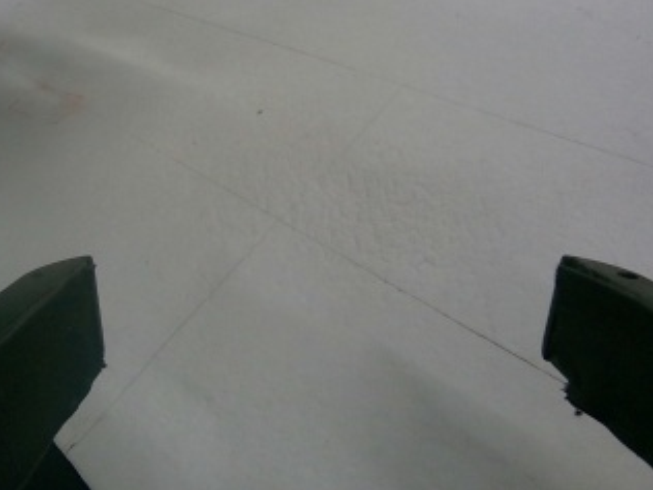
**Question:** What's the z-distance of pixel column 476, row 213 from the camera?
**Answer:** roughly 6.9 in

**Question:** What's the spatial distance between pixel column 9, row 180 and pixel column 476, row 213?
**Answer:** roughly 8.6 in

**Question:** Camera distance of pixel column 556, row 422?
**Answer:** roughly 5.3 in

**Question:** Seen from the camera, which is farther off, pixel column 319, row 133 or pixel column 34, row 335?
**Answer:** pixel column 319, row 133

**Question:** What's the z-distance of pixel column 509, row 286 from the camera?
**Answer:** roughly 6.2 in

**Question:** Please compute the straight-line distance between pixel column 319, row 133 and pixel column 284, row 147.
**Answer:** roughly 0.7 in

